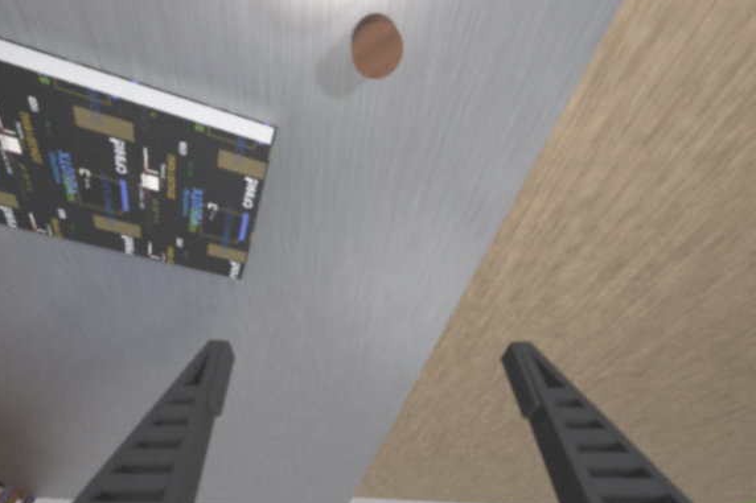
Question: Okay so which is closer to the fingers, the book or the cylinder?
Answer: The closer one is the cylinder.

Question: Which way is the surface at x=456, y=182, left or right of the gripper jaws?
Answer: Right, judging by the image.

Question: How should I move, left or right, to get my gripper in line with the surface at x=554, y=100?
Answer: Should be right.

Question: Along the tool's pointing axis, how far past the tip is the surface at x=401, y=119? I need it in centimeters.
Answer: That'd be 19.4 centimetres.

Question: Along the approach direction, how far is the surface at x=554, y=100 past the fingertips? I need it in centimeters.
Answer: 19.2 centimetres or so.

